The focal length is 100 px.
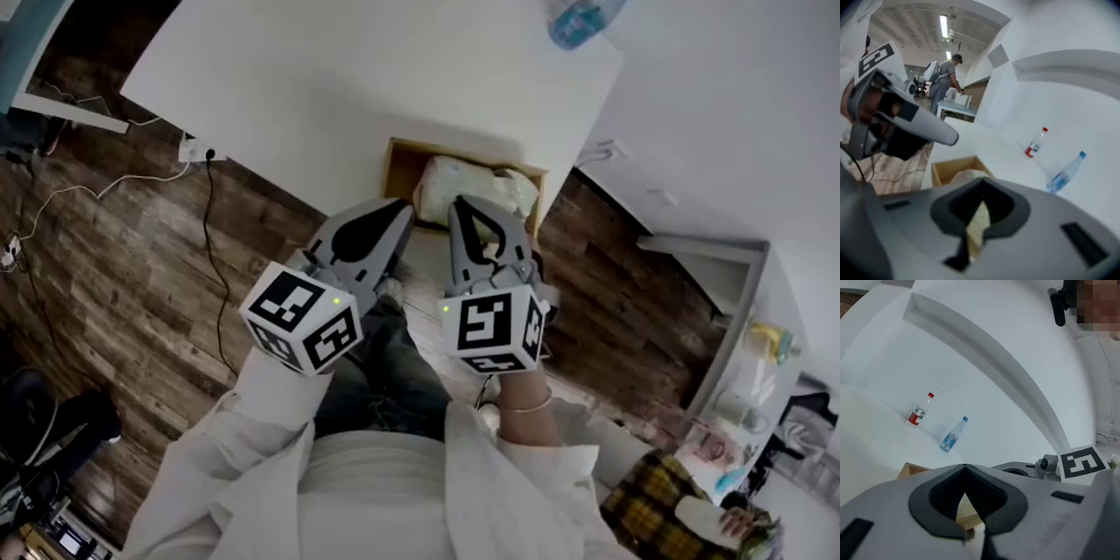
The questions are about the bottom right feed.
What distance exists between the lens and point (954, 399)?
618mm

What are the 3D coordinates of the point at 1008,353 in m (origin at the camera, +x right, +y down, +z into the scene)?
(0.197, -0.419, 0.550)

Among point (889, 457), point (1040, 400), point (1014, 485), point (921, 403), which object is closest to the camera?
point (1014, 485)

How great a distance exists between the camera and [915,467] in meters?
0.15

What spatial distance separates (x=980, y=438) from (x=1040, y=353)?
0.85m

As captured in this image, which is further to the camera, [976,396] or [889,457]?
[976,396]

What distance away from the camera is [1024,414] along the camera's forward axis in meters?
0.86

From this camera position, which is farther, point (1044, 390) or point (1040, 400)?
point (1040, 400)

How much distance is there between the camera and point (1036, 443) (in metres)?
0.99

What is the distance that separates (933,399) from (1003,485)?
619 millimetres

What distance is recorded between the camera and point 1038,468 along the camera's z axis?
146 mm

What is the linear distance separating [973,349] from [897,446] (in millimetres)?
740

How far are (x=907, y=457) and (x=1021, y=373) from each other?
2.662ft

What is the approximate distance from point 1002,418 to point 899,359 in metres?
0.86

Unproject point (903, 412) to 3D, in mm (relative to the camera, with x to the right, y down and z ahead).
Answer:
(-488, -45, 508)

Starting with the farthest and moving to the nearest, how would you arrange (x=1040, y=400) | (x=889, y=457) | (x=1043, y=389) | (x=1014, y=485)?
(x=1040, y=400) → (x=1043, y=389) → (x=889, y=457) → (x=1014, y=485)

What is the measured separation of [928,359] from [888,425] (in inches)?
18.58

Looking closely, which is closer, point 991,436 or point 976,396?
point 976,396

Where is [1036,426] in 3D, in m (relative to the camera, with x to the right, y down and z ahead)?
(0.569, 0.066, 0.946)

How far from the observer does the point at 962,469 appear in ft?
0.31

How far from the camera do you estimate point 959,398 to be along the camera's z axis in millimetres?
629

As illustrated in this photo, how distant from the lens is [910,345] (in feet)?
1.47

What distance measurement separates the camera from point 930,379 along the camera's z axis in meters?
0.54
